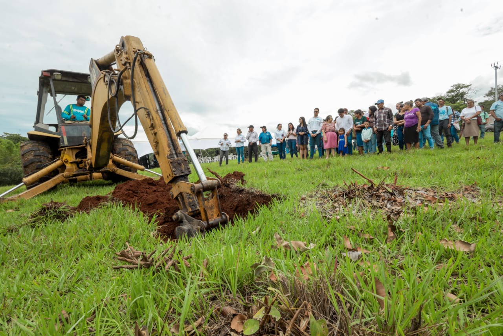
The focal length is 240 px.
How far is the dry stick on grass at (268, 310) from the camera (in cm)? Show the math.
Edges: (276, 293), (260, 327)
Real size ≈ 15.5 cm
Size in the image = √((276 - 260)² + (327 - 293)²) = 38 px
Distance from the camera = focal length · real size / size in the image = 240 · 15.5 / 38 = 97.9 cm
